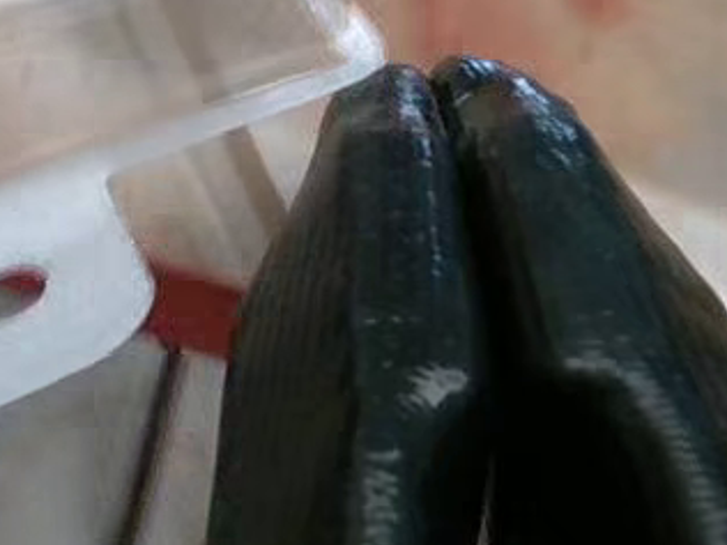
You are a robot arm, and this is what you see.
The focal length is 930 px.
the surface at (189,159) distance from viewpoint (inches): 4.4
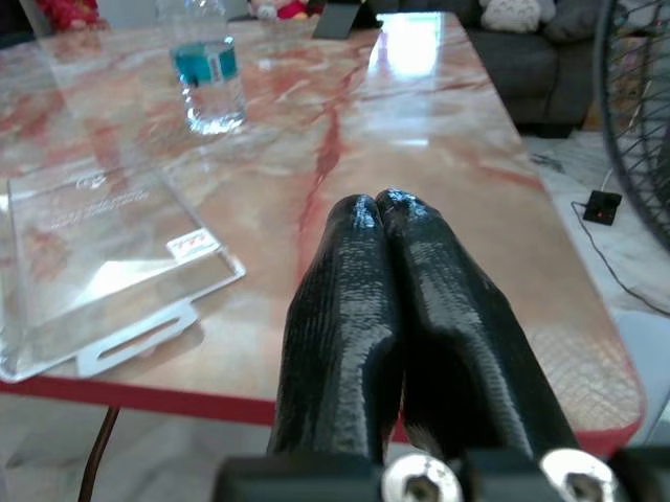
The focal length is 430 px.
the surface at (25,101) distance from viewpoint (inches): 17.7
